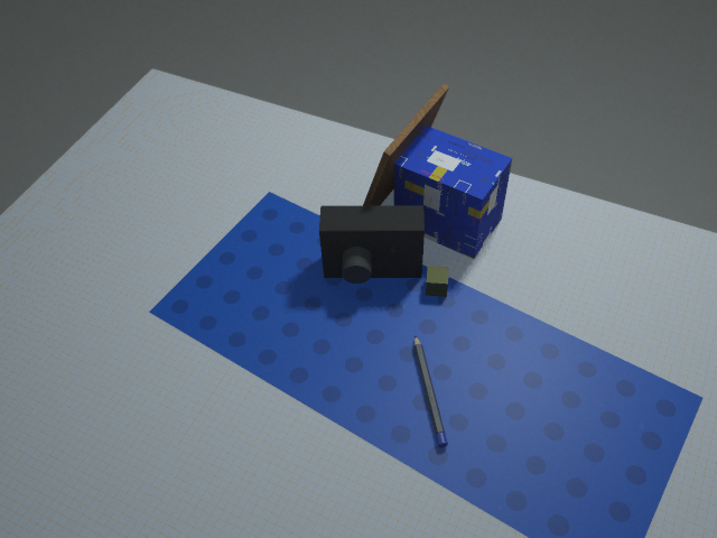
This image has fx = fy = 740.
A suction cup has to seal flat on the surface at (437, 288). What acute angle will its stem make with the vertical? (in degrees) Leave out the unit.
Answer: 88
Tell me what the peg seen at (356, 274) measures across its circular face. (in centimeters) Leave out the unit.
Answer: 3.1
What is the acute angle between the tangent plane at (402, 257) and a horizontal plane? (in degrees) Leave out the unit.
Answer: 90
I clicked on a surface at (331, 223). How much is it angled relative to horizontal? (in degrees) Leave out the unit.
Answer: 0
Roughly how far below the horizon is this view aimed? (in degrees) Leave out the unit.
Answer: 51
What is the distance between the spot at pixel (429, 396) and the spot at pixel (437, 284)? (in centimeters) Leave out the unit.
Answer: 13.0
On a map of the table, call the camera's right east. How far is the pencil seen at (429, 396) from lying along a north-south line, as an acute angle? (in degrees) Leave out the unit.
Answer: 7
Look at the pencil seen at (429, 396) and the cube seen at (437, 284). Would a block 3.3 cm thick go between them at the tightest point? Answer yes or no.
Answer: yes
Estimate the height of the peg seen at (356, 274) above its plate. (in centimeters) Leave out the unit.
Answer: 2.6
